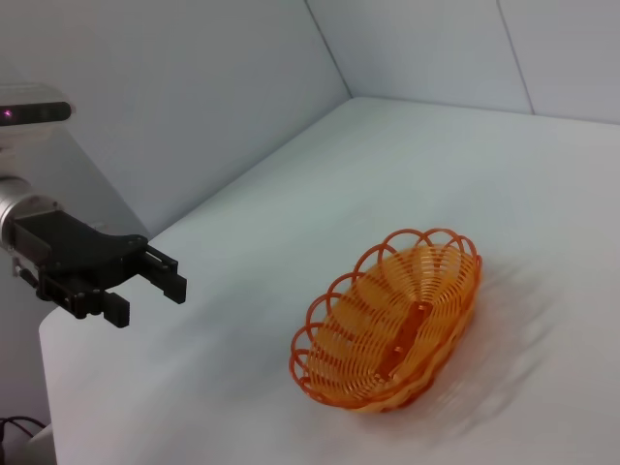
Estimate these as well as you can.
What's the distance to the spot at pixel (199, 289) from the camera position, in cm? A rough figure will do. 70 cm
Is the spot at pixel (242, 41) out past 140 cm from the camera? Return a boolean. false
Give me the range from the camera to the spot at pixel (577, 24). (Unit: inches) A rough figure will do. 20 in
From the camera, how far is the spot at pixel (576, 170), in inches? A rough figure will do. 21 in
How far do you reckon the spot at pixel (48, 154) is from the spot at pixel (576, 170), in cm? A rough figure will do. 96 cm
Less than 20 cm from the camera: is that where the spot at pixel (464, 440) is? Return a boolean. false
